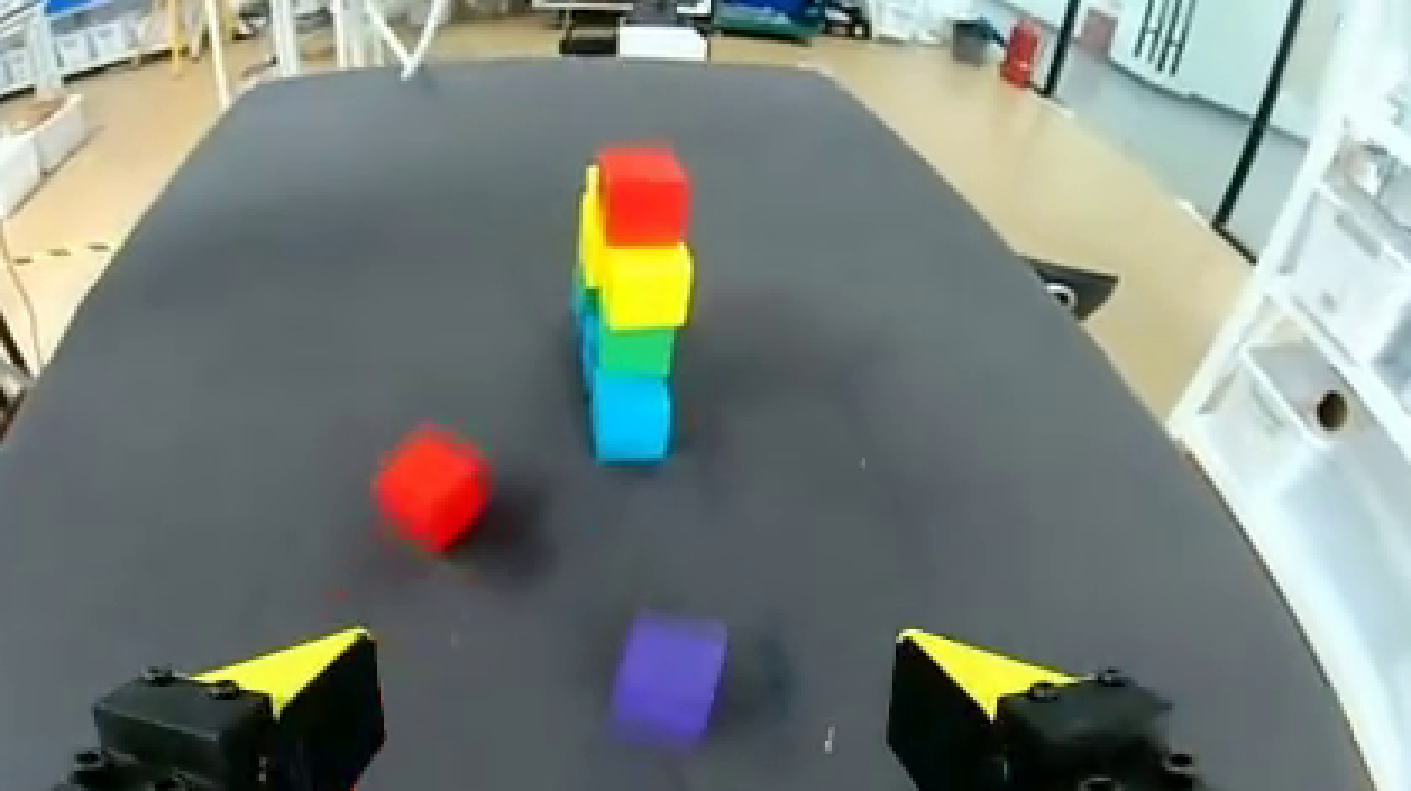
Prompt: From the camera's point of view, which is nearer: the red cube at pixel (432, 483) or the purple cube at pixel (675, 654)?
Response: The purple cube.

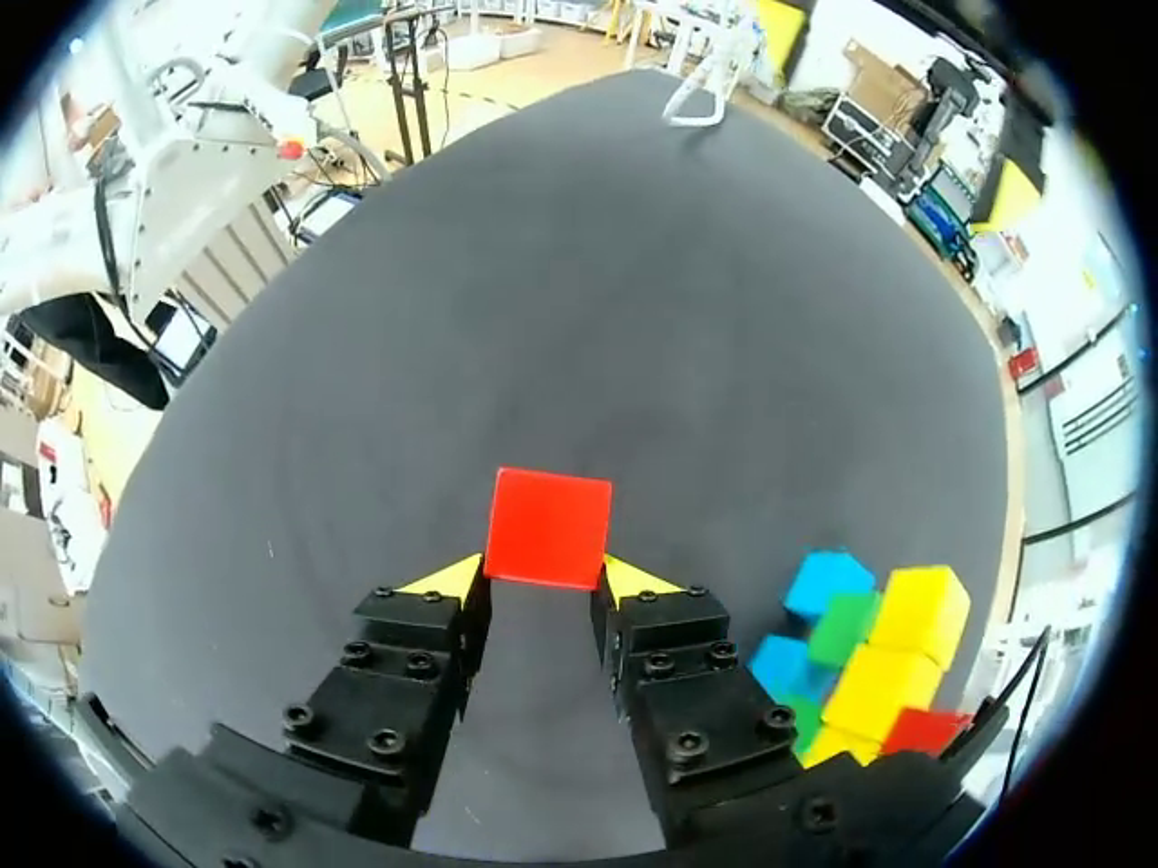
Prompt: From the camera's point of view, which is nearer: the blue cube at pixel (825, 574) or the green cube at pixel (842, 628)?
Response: The green cube.

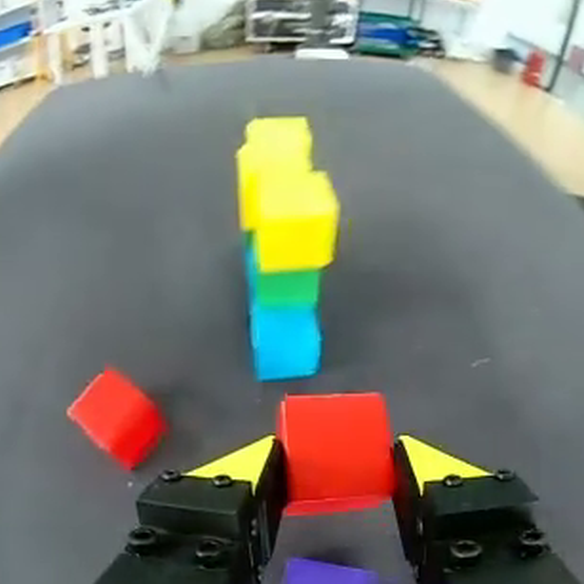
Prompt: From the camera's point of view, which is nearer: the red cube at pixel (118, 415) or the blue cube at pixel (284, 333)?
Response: The red cube.

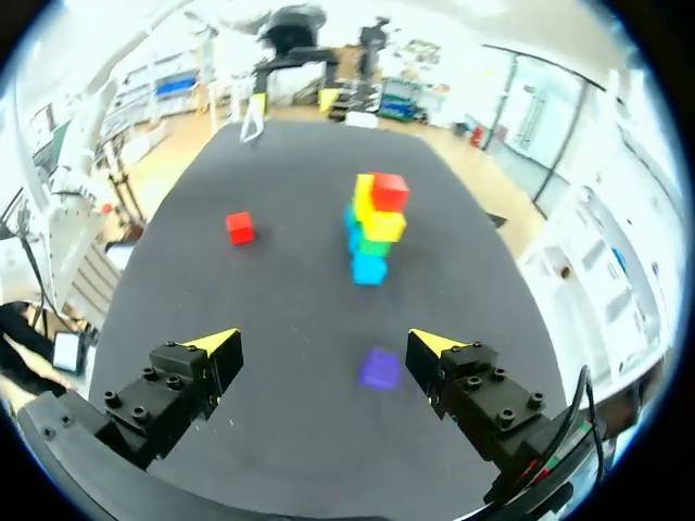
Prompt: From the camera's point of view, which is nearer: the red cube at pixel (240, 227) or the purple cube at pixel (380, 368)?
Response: The purple cube.

